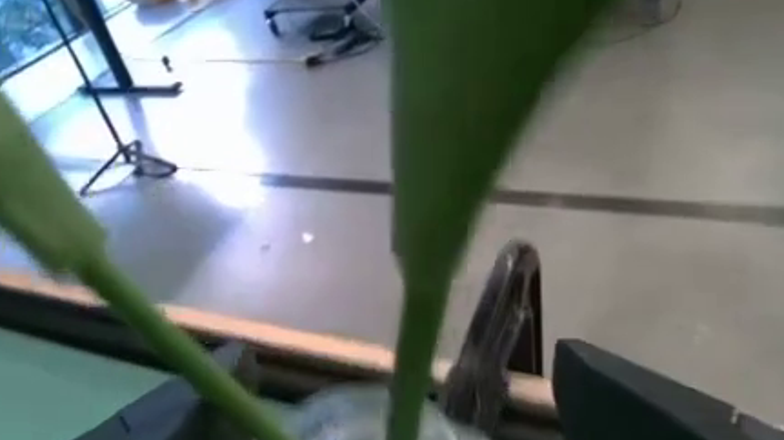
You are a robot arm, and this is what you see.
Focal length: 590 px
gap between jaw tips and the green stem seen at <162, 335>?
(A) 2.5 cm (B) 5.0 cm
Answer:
(B)
